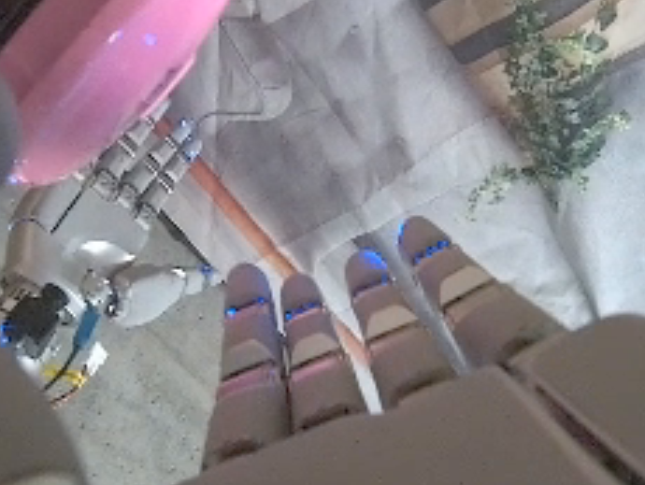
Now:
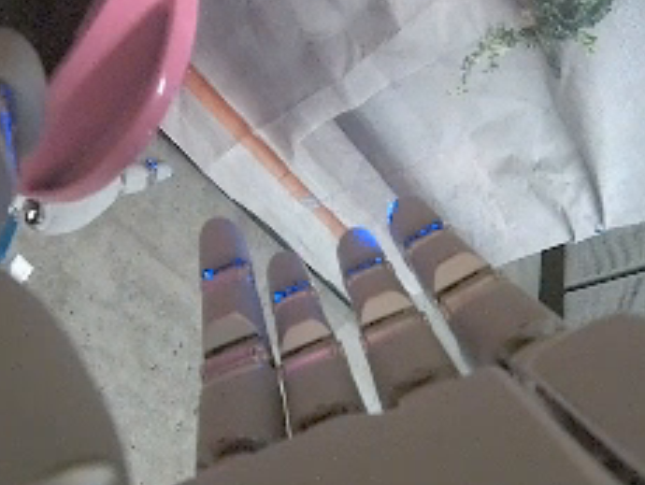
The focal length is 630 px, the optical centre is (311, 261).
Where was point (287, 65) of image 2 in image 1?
[312, 192]
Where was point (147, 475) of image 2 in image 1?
out of view
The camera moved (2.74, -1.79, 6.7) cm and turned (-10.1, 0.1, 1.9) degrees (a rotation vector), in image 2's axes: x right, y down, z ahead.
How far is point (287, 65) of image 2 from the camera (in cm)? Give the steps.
Same point in image 1: (312, 192)
Lens distortion: small, but non-square pixels can throw off triangulation
Depth by eye ~ 87.1 cm
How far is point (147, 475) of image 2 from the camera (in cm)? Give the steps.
Same point in image 1: out of view, so can't triangulate
Depth by eye ~ 90.7 cm
